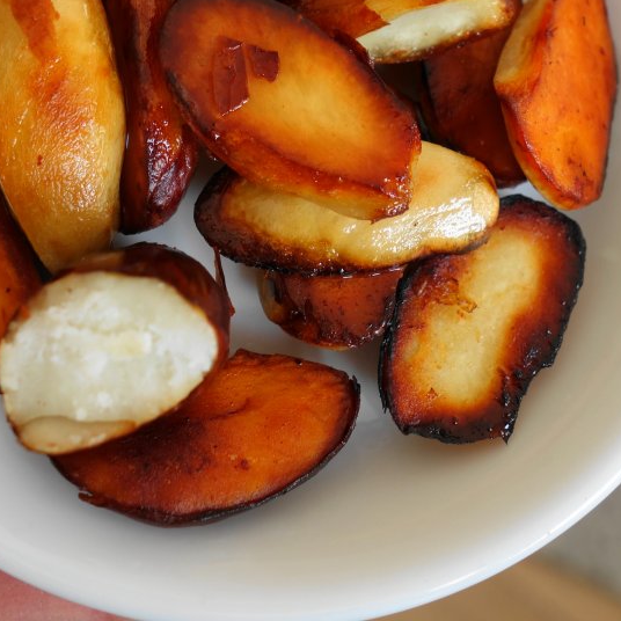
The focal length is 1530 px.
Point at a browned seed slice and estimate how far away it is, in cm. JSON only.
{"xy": [224, 444], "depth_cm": 15.5}
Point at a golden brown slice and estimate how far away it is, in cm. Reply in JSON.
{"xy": [48, 102], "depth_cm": 15.5}
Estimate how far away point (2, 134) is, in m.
0.156
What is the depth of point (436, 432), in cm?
16.1
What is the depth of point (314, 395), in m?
0.160
